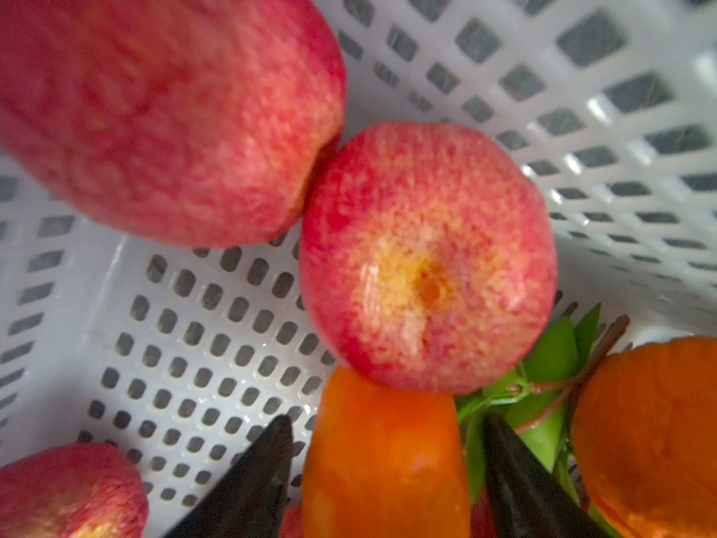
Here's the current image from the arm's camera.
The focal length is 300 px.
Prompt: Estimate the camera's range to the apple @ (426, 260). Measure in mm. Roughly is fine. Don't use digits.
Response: fifty millimetres

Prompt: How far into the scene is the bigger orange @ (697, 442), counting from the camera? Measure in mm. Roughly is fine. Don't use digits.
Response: seventy millimetres

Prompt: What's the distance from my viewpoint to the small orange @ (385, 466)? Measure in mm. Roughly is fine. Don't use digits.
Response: sixty-eight millimetres

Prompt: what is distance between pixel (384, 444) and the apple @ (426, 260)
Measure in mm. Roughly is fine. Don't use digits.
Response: forty-five millimetres

